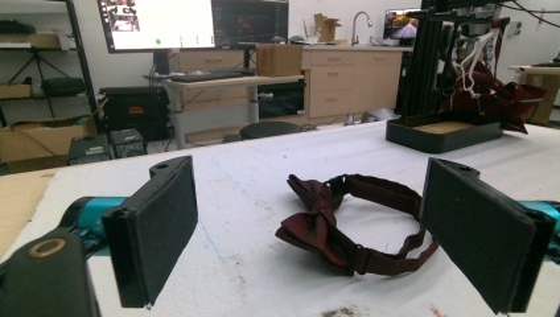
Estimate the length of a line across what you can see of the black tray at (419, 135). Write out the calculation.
Real size: about 18.5 cm
Opposite edges: (386, 139), (499, 125)
Apparent size = sqrt((499 - 386)^2 + (139 - 125)^2) = 114 px
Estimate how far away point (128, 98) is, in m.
2.324
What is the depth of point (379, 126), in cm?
55.9
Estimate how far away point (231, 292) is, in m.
0.174
